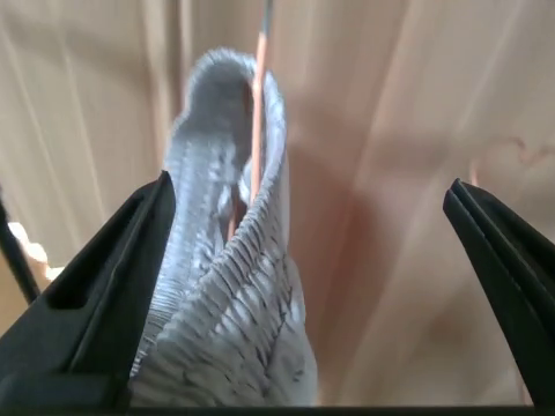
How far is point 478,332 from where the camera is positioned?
1.671 feet

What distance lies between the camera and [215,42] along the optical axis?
0.37 m

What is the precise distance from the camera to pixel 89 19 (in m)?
0.40

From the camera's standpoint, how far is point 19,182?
67.7 centimetres

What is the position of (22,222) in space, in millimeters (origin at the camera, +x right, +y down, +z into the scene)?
(-523, 30, 771)

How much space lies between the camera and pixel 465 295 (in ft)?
1.57

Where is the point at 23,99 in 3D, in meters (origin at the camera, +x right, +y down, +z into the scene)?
(-0.367, -0.156, 0.542)

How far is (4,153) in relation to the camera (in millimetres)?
633

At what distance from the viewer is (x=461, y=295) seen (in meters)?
0.48

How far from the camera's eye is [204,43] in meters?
0.38

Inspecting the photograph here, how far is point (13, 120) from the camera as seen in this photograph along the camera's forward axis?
22.67 inches
